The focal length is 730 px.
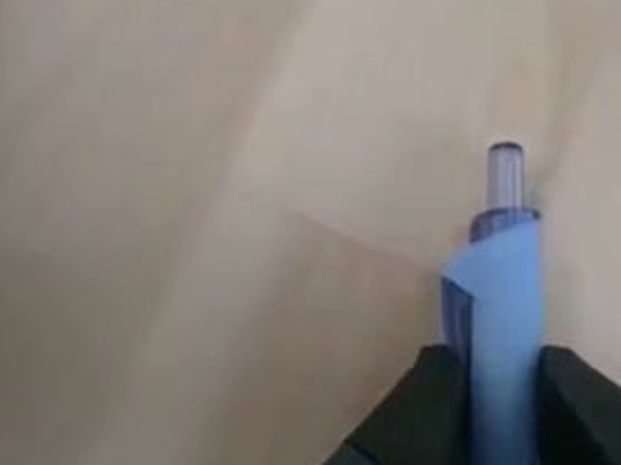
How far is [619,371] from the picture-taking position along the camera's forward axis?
102mm

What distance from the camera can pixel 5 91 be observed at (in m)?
0.110

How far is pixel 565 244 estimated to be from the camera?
0.344ft

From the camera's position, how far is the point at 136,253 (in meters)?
0.107

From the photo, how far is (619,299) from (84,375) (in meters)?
0.077

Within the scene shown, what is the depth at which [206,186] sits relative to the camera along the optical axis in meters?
0.109

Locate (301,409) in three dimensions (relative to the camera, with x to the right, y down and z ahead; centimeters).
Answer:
(-0.1, 2.5, 10.1)

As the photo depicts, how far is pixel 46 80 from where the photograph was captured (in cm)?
11.1

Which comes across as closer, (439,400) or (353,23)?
(439,400)

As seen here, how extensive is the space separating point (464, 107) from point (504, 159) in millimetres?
10

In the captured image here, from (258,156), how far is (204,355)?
0.030 meters

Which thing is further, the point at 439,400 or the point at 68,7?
the point at 68,7

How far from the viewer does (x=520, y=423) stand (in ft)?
0.295

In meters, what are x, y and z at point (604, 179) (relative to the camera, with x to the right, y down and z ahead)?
(0.045, -0.008, 0.106)

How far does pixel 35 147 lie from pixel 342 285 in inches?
1.83

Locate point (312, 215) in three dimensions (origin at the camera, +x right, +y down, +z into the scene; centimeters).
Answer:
(0.1, -0.2, 10.8)

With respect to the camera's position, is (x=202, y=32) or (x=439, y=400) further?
(x=202, y=32)

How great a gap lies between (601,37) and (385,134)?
0.038 metres

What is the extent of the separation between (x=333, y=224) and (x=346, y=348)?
1.8cm

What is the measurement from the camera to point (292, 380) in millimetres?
102

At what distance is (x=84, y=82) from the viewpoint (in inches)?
4.37
